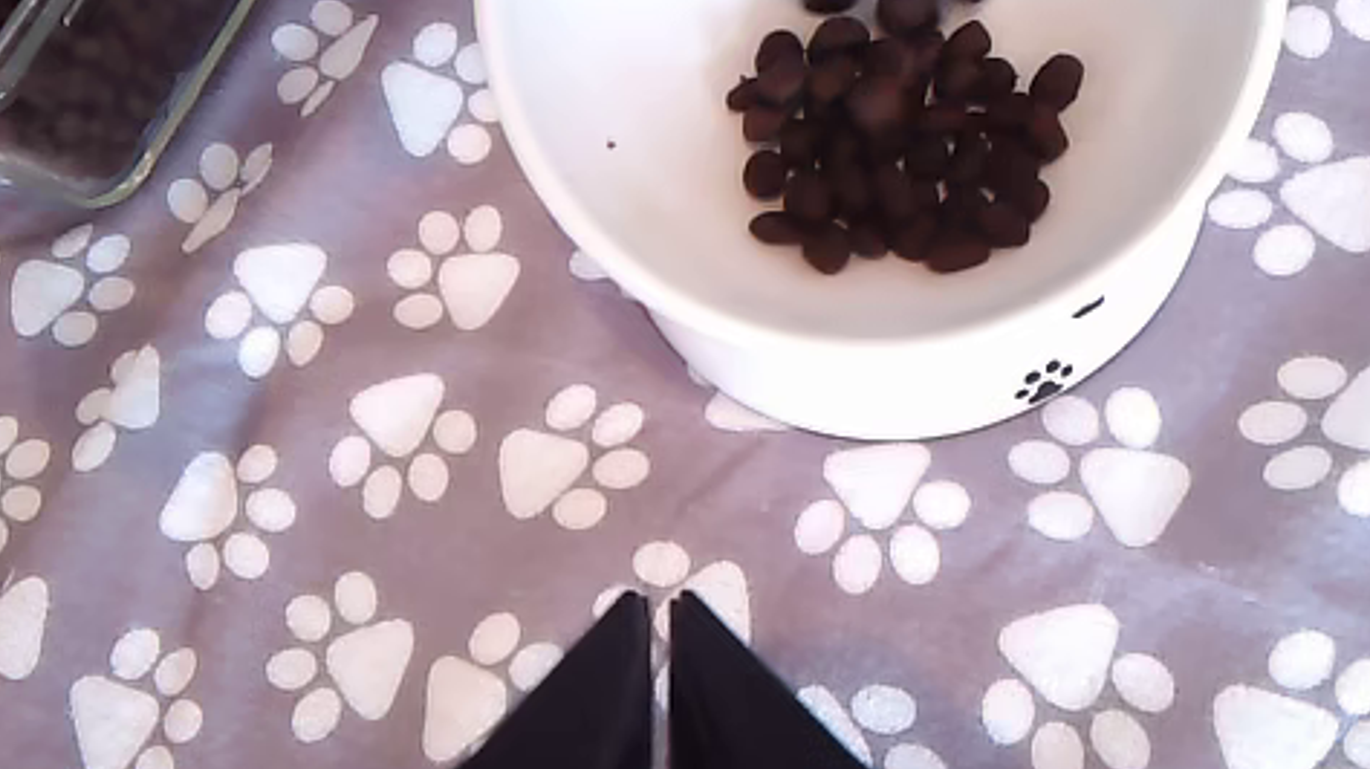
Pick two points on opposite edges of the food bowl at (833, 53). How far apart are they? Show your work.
Real span ~ 12.6 cm
Opposite edges: (491, 72), (1279, 30)
Span in the image = sqrt((1279 - 491)**2 + (72 - 30)**2) = 789 px
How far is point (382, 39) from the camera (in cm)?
31.8
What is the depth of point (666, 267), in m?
0.218
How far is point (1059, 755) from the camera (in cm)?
23.4
